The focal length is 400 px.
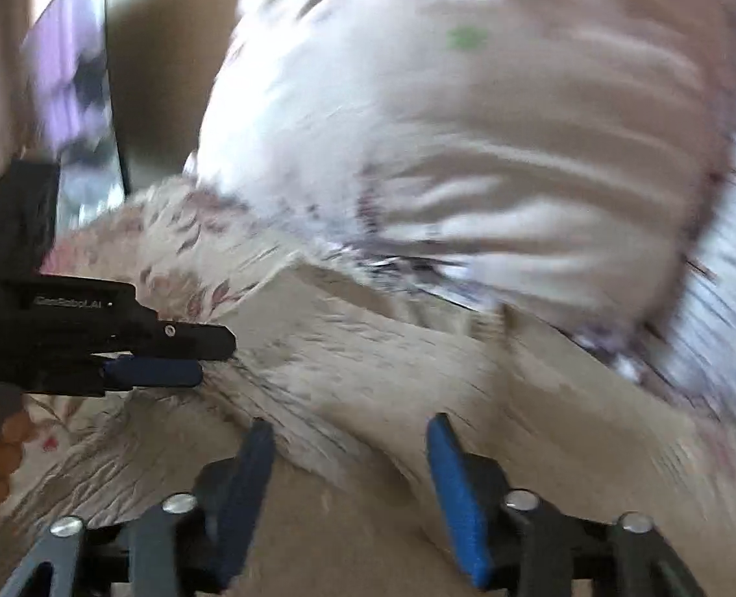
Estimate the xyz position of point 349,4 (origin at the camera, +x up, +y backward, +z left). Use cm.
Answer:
(24.3, -26.5, 1.2)

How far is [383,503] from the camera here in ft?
0.607

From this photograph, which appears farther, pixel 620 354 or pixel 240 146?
pixel 240 146

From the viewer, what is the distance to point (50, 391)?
17.6 cm

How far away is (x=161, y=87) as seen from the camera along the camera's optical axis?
1.969 feet

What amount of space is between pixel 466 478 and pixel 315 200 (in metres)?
0.298

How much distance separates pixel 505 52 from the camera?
0.718 ft

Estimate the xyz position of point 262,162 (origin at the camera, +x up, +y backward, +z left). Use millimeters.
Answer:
(131, -359, 99)

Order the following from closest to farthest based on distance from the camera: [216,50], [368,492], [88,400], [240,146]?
1. [368,492]
2. [88,400]
3. [240,146]
4. [216,50]

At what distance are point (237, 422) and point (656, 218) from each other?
310 mm

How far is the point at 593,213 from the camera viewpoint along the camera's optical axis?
0.239 m

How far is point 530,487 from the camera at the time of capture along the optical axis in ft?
0.634

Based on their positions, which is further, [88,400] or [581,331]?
[581,331]

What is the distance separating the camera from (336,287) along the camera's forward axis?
0.309 metres

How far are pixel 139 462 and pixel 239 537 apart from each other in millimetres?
158

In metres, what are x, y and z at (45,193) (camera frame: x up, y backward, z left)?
(0.053, -0.138, 0.150)

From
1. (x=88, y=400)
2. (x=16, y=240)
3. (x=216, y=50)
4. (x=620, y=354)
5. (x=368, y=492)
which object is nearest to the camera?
(x=16, y=240)

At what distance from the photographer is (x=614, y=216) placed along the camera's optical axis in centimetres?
23.5

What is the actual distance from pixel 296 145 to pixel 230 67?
18.4 cm

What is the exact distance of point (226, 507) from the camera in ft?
0.235

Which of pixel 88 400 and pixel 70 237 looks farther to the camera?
pixel 70 237

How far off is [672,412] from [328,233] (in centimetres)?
32.9

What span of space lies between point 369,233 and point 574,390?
20.1cm
